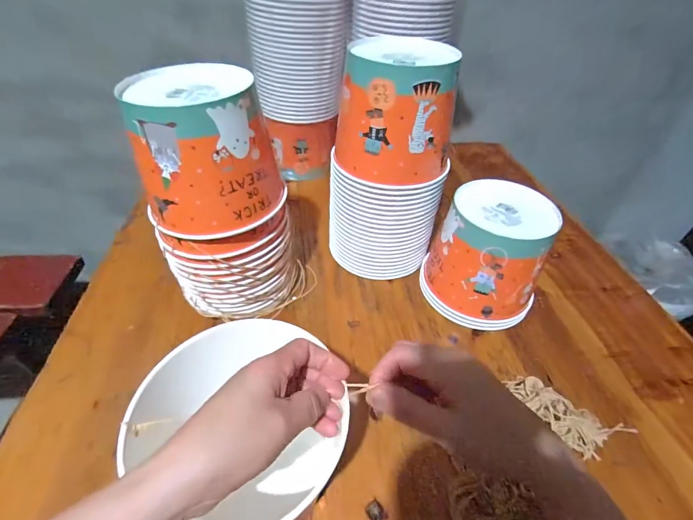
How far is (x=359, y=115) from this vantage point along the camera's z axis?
403 millimetres

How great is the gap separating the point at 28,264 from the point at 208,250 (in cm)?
66.1

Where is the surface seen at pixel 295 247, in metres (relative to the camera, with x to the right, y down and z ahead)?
(-0.087, -0.021, 0.590)

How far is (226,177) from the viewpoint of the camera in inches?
13.83

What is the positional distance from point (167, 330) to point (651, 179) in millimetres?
1341

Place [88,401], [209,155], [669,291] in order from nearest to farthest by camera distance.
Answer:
[209,155] → [88,401] → [669,291]

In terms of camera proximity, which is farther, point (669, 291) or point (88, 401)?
point (669, 291)

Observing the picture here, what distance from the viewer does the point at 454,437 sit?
229mm

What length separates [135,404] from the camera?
26.6 centimetres

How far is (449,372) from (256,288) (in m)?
0.295

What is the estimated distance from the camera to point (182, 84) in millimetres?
362

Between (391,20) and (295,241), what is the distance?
39.5 cm

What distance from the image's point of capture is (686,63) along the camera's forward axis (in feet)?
2.987

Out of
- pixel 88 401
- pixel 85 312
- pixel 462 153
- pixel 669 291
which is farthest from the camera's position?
pixel 669 291

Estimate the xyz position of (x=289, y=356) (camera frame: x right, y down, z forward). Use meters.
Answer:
(-0.040, 0.067, 0.240)

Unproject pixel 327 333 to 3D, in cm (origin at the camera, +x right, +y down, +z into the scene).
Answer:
(-2.6, 10.0, 46.8)

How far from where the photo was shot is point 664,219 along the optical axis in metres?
1.081

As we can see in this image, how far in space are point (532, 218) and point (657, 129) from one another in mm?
926

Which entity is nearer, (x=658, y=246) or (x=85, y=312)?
(x=85, y=312)

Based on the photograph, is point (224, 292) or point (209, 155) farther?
point (224, 292)

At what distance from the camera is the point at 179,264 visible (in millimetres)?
423

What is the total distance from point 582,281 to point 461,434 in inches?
18.38

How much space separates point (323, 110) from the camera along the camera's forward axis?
637mm
